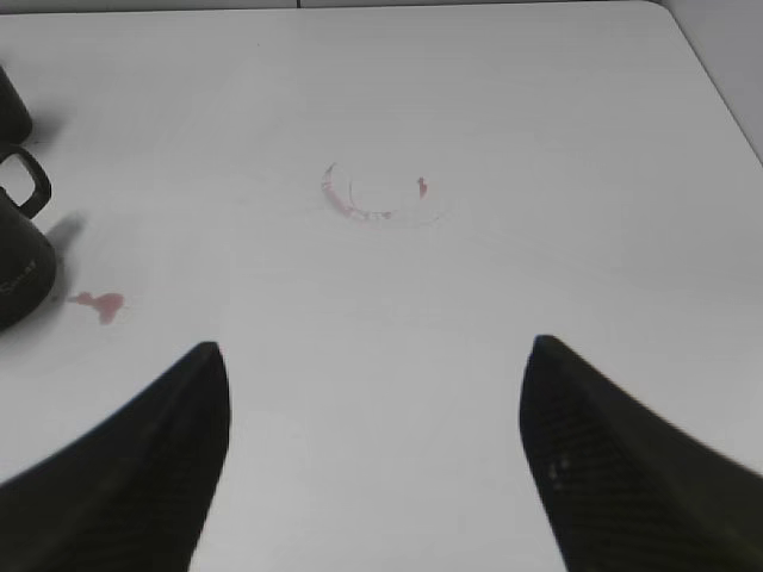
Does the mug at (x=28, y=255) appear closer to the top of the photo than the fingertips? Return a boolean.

True.

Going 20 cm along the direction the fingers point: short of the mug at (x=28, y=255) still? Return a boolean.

true

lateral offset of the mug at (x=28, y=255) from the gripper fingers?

Something like 21.6 cm left.

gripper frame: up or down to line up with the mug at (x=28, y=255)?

Move down.

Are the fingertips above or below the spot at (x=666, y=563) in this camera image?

The fingertips appear above the spot at (x=666, y=563) in the camera image.

